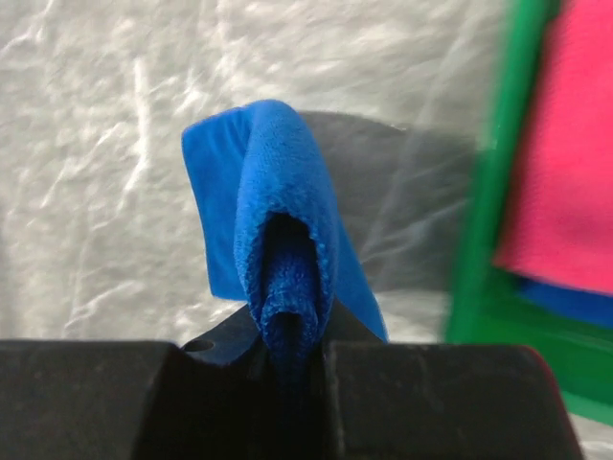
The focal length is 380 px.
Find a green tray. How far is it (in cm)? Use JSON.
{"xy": [488, 313], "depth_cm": 24.6}
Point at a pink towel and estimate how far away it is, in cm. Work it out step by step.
Pixel: (556, 240)
Edges: (553, 23), (553, 283)
Apparent size = 283 - 23 = 260 px
Actual size ≈ 13.2 cm
Distance from the camera = focal length · actual size / apparent size = 380 · 13.2 / 260 = 19.3 cm
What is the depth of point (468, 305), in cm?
20.7
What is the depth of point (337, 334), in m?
0.082
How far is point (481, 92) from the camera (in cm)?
23.6
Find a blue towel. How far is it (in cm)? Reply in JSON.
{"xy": [579, 306], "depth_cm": 21.4}
